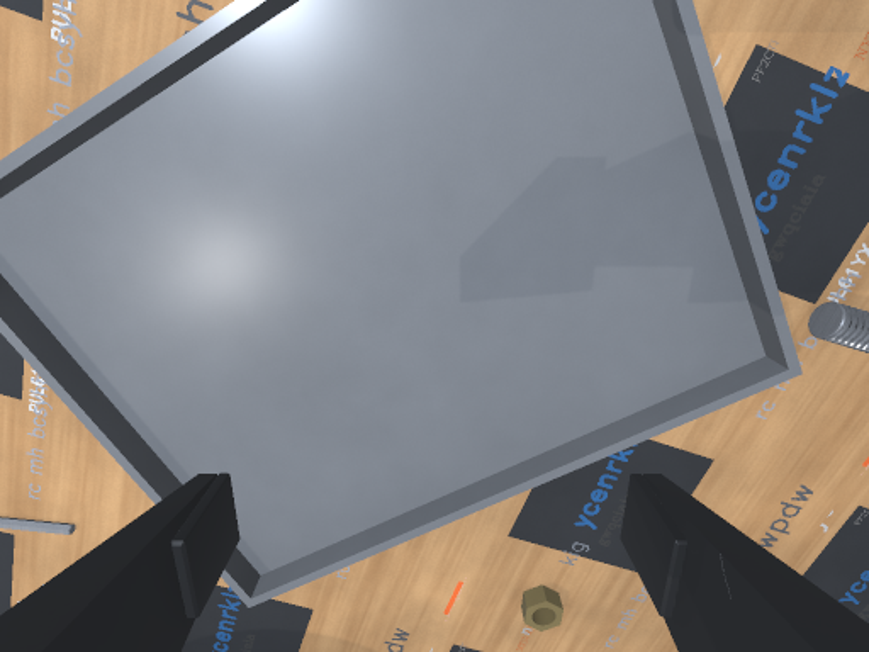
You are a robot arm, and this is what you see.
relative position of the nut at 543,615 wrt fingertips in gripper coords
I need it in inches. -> 2.4 to the right, then 6.3 down, then 4.3 forward
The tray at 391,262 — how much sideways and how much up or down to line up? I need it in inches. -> 0.6 to the left, then 1.3 up
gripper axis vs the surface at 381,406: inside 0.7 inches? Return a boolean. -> false
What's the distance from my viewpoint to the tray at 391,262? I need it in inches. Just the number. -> 7.4
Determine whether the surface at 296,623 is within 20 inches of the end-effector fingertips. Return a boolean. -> true
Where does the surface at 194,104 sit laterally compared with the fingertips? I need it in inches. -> 3.4 to the left
